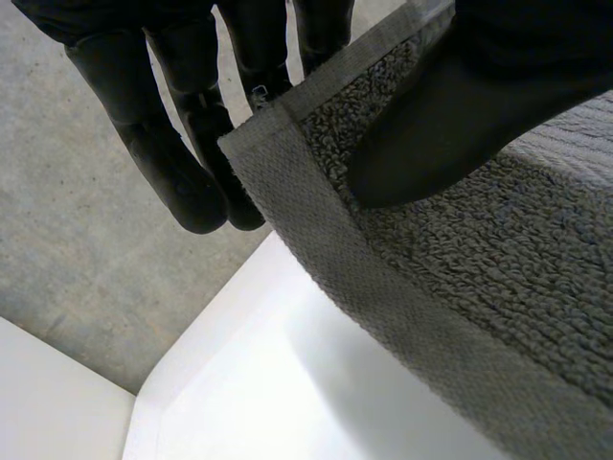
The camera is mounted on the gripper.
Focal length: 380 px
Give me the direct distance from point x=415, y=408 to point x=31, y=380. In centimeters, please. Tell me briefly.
Straight-line distance, point x=415, y=408 to point x=31, y=380: 43.7 centimeters.
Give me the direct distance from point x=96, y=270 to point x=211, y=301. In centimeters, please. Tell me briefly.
Straight-line distance, point x=96, y=270 to point x=211, y=301: 15.4 centimeters.
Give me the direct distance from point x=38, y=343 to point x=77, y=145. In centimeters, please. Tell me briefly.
Straight-line distance, point x=38, y=343 to point x=77, y=145: 25.0 centimeters.
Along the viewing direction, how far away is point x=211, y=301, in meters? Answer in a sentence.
The depth of point x=211, y=301 is 0.534 meters.
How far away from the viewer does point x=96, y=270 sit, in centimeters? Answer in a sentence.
Point x=96, y=270 has a depth from the camera of 48.5 centimeters.
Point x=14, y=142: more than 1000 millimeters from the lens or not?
no
